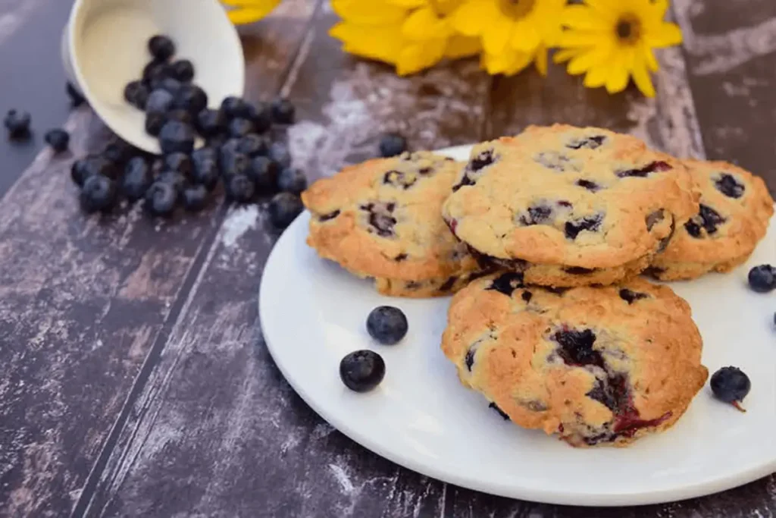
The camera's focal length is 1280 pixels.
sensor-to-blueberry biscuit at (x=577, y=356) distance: 0.380 m.
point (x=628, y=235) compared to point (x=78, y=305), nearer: Point (x=628, y=235).
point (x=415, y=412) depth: 0.391 m.
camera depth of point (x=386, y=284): 0.430 m.
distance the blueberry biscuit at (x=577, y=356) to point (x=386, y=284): 0.078 m.
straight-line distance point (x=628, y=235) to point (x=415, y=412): 0.085 m.
